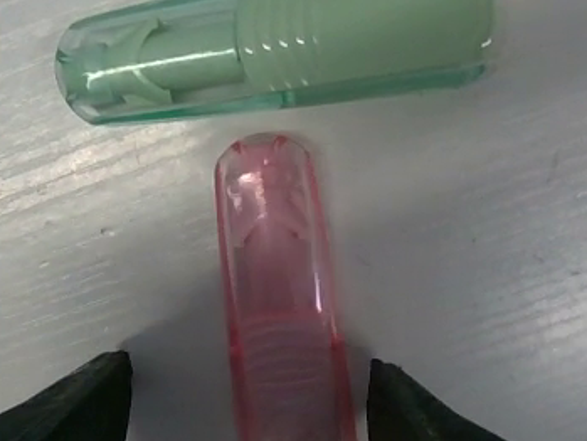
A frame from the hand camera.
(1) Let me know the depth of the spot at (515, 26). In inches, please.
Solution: 5.6 inches
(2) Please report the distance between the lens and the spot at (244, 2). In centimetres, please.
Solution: 13.0 centimetres
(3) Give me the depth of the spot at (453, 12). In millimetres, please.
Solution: 130 millimetres
